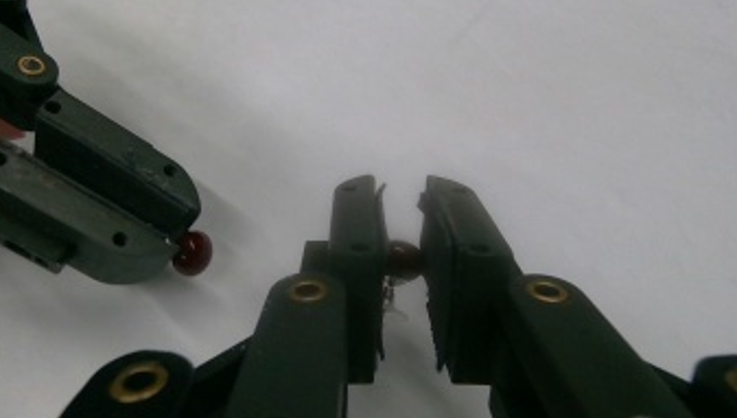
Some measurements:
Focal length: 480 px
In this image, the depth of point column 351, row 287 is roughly 2.9 in.
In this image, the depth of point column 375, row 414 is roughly 4.3 in.
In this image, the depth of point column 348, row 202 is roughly 3.4 in.
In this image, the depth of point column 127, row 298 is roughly 5.0 in.
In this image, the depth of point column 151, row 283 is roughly 5.1 in.
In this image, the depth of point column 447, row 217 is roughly 3.3 in.
